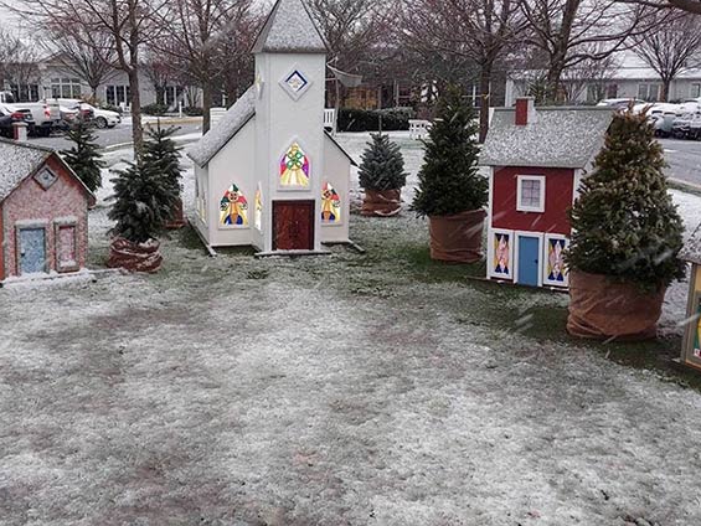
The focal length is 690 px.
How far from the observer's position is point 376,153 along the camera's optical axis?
1566cm

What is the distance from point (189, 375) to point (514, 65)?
32685 mm

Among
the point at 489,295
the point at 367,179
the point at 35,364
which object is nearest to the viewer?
the point at 35,364

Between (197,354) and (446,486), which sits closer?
(446,486)

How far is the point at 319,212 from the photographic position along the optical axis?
12330mm

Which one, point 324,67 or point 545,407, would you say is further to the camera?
point 324,67

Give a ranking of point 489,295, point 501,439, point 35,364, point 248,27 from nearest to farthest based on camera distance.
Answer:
point 501,439 < point 35,364 < point 489,295 < point 248,27

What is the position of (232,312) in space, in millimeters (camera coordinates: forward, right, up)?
(8999, -1543, -631)

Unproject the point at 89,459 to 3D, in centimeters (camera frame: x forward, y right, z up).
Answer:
(537, -203, -153)

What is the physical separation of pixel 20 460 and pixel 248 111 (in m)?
8.69

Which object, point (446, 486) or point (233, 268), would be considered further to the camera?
point (233, 268)

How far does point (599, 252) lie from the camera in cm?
792

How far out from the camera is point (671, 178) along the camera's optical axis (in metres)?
20.2

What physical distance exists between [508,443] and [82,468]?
11.1ft

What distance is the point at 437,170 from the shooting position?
1151cm

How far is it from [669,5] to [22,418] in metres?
9.08

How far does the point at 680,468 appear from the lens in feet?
18.5

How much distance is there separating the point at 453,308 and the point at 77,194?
5.72 m

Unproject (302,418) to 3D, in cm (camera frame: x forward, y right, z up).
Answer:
(618, -44, -136)

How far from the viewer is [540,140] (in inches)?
409

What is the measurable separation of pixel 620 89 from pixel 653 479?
60290 mm

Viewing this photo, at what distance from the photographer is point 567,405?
665 cm

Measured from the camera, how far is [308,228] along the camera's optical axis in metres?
12.3
